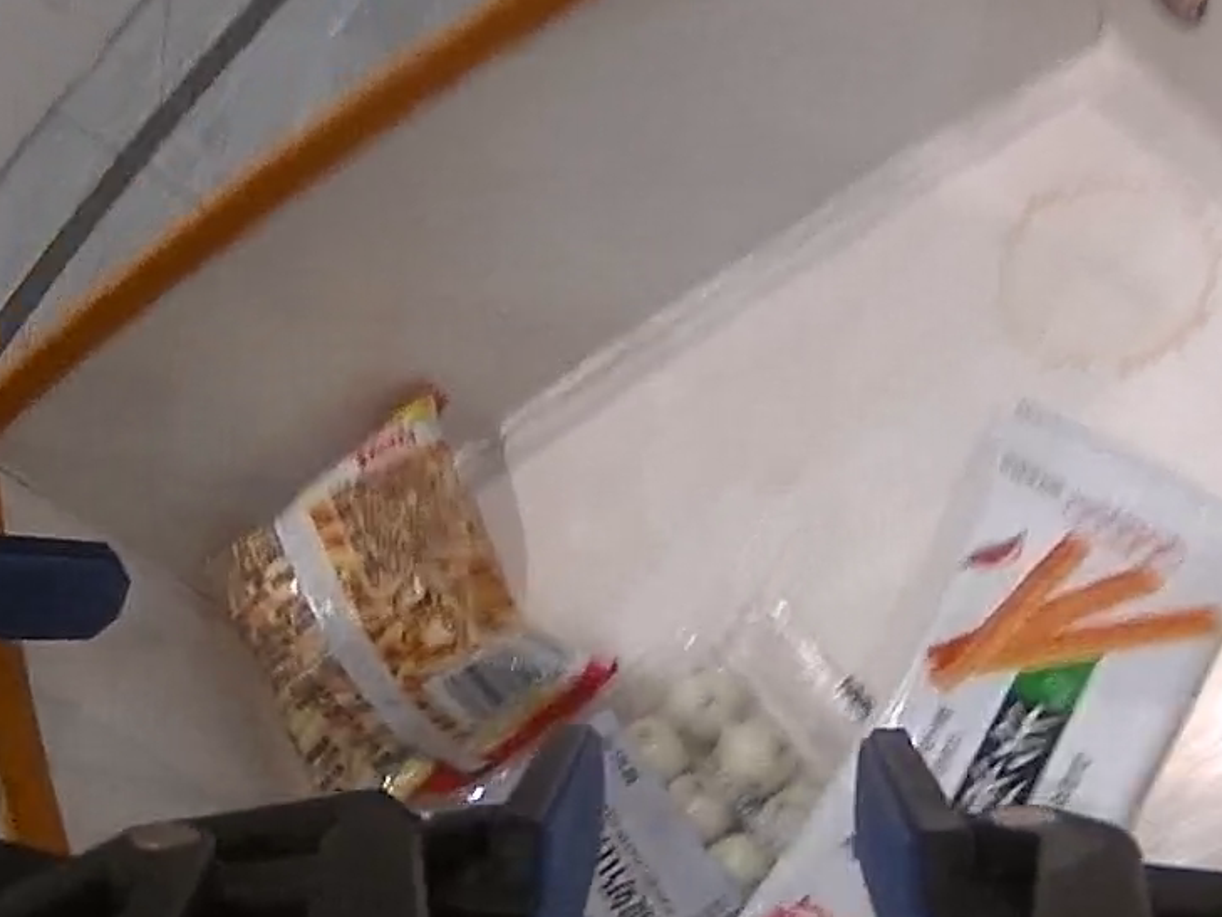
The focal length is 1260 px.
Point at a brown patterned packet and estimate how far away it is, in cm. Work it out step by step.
Pixel: (384, 627)
Endpoints: (306, 488), (483, 767)
Apparent span = √((483 - 306)² + (767 - 488)²) = 330 px
Actual span ≈ 7.4 cm
Depth = focal length × actual span / apparent span = 1260 × 7.4 / 330 = 28.3 cm
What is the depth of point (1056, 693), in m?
0.24
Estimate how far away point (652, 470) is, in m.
0.30
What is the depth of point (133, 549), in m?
0.28
